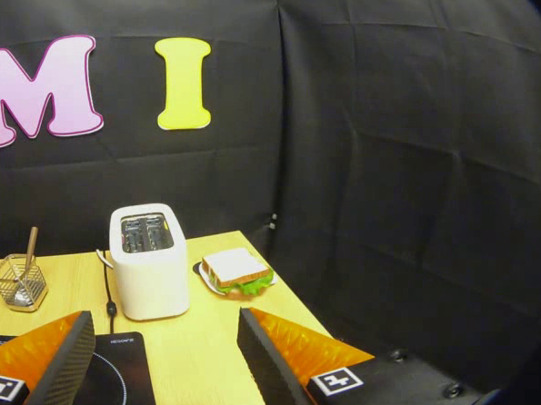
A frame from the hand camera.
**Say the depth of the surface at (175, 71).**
Estimated at 748 millimeters.

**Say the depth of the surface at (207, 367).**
Estimated at 379 millimeters.

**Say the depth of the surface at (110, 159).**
Estimated at 721 millimeters.

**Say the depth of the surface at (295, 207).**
Estimated at 1061 millimeters.

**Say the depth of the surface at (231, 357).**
Estimated at 405 millimeters.

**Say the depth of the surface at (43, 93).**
Estimated at 542 millimeters.

